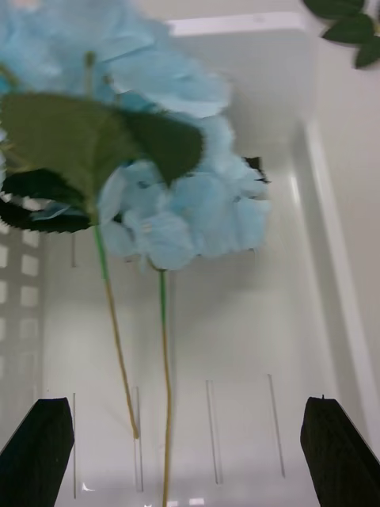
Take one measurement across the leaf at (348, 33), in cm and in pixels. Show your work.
Real size ≈ 3.1 cm
Endpoints: (344, 18), (352, 44)
Apparent size = √((352 - 344)² + (44 - 18)²) = 27 px
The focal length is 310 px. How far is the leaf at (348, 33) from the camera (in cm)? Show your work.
Depth = focal length · real size / apparent size = 310 · 3.1 / 27 = 35.6 cm
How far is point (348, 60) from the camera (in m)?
0.337
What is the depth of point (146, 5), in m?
0.360
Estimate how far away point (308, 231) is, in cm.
27.4
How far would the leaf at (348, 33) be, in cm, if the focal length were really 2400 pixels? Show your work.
Depth = focal length · real size / apparent size = 2400 · 3.1 / 27 = 275.6 cm
